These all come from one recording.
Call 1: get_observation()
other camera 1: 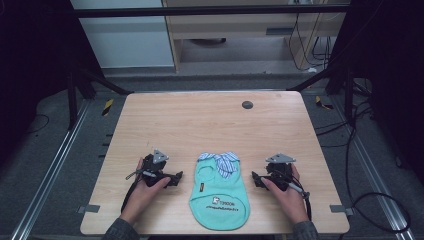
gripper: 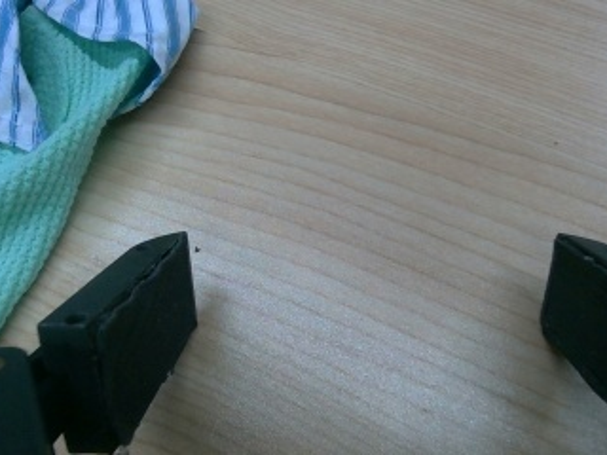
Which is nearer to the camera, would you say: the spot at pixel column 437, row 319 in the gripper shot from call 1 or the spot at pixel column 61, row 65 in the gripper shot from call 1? the spot at pixel column 437, row 319 in the gripper shot from call 1
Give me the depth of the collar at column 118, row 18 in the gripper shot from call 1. about 0.129 meters
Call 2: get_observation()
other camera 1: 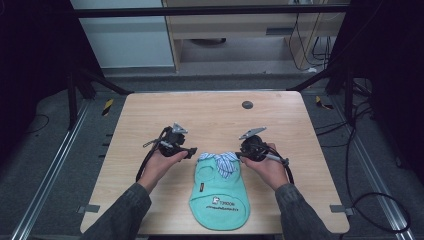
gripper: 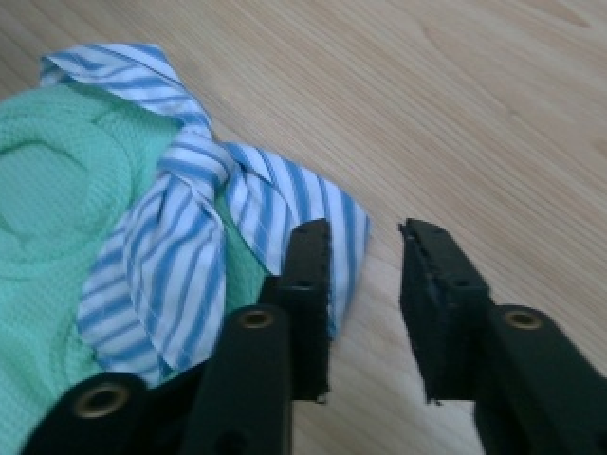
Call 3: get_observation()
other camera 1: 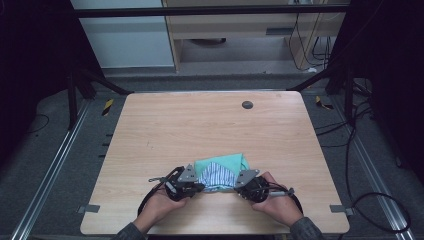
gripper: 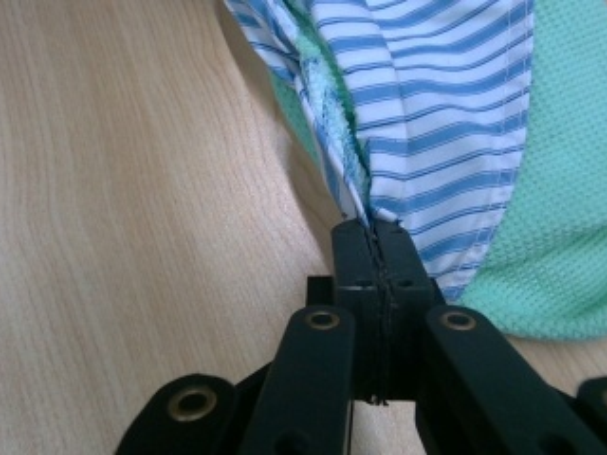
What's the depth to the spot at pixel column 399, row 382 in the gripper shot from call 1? about 0.089 meters
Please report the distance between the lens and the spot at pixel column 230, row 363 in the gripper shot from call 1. about 0.094 meters
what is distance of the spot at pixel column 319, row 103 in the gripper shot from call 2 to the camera about 0.173 meters
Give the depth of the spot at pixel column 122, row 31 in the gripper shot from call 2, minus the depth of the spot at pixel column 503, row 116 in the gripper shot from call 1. 0.072 meters
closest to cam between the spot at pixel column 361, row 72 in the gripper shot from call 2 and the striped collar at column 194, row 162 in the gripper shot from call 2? the striped collar at column 194, row 162 in the gripper shot from call 2
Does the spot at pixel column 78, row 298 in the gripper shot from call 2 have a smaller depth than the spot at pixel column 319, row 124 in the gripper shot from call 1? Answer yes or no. no
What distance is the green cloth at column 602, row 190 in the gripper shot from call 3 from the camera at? about 0.124 meters
